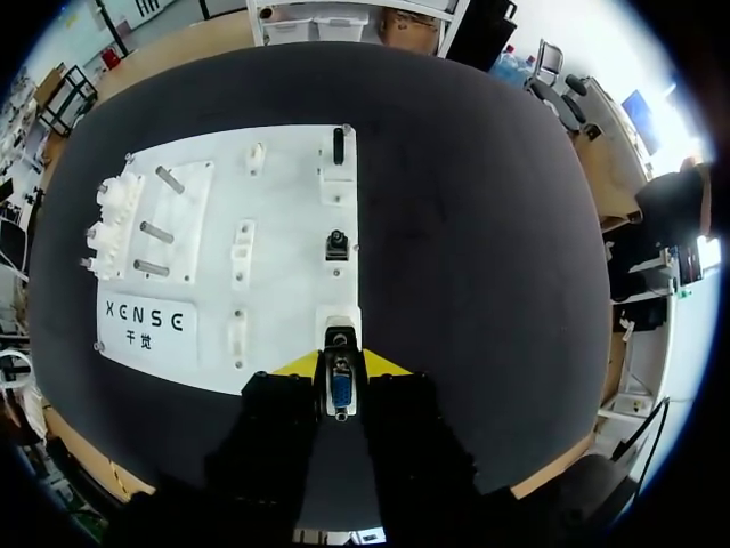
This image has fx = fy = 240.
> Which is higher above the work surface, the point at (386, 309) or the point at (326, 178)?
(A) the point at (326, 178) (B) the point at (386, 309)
(A) the point at (326, 178)
